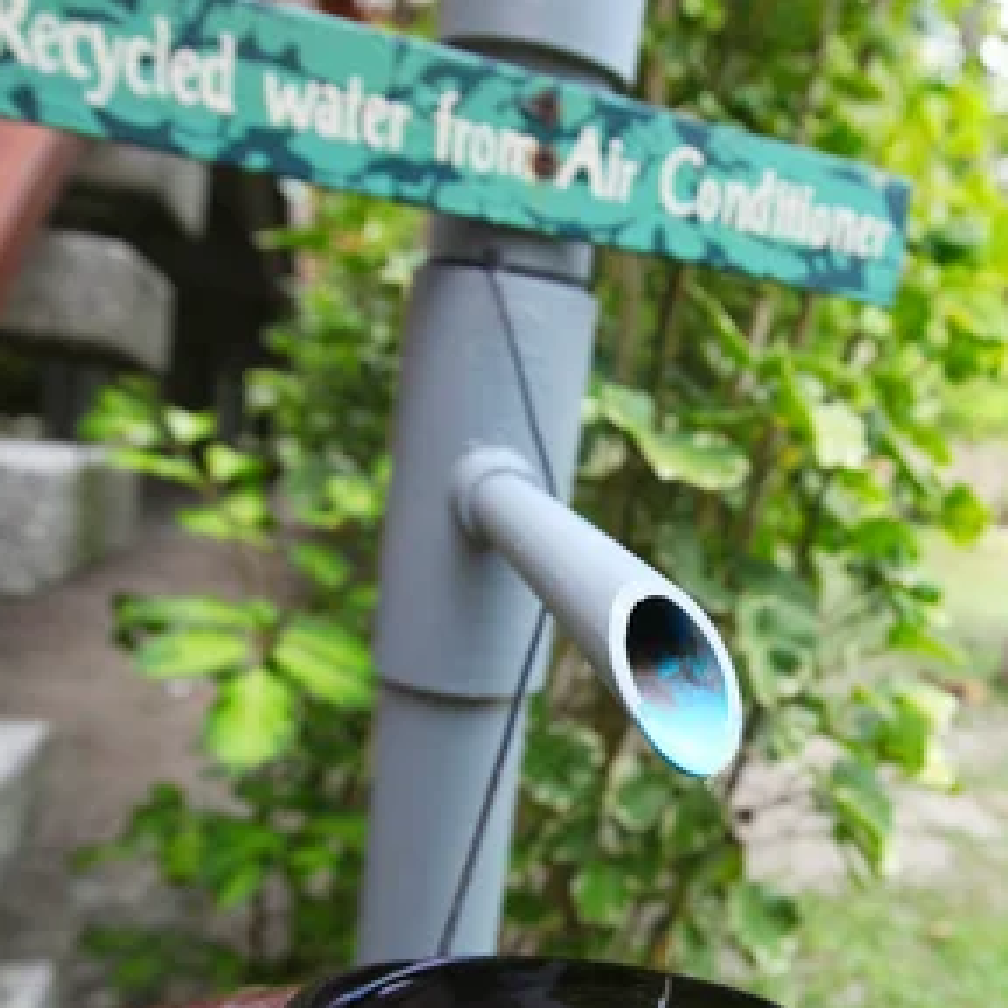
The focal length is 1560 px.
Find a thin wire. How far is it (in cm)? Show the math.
Location: (537, 628)
Edges: (446, 950), (495, 264)
Apparent span = √((495 − 446)² + (950 − 264)²) = 688 px
Actual span ≈ 23.2 cm
Depth = focal length × actual span ÷ apparent span = 1560 × 23.2 ÷ 688 = 52.6 cm
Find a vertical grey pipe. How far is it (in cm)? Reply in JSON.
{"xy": [463, 379], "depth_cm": 56.5}
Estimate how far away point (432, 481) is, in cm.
57.0
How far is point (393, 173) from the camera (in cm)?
51.8
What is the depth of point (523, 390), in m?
0.555
